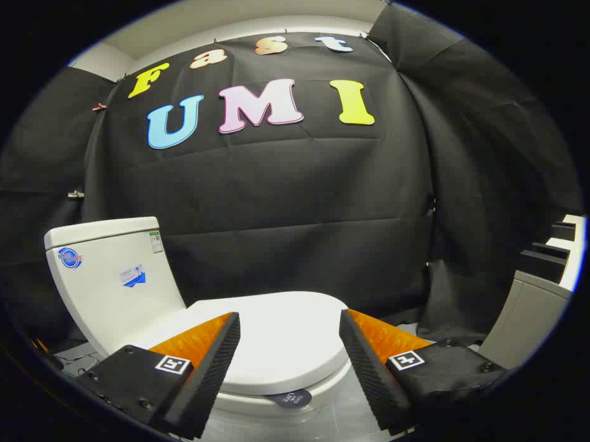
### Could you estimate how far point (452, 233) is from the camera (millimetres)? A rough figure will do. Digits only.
740

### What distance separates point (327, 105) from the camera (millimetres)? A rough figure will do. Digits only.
826

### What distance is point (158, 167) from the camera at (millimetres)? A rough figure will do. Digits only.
807

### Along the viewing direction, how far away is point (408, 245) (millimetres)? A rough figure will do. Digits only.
864

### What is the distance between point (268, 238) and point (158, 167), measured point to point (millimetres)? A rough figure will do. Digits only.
670

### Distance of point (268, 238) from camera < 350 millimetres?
no

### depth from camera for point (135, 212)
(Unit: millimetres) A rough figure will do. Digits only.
807

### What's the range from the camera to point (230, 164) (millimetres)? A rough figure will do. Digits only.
823

